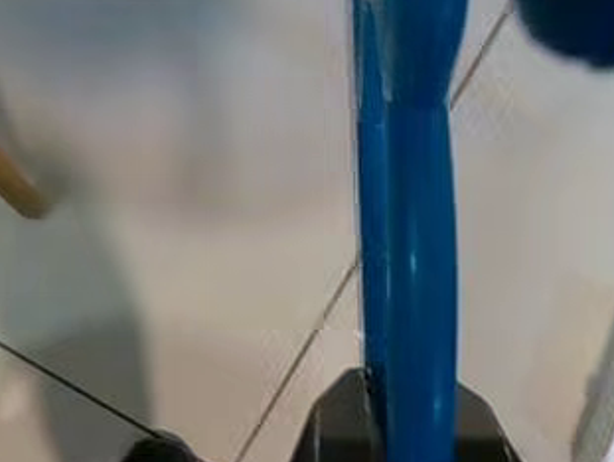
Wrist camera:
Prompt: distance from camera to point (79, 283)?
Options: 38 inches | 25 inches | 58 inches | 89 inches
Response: 25 inches

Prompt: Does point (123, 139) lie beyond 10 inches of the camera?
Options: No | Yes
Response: Yes

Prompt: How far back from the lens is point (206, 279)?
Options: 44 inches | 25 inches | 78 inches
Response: 25 inches

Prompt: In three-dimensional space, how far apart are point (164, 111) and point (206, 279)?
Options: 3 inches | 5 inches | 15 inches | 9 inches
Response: 5 inches

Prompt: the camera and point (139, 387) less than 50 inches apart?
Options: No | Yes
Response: Yes

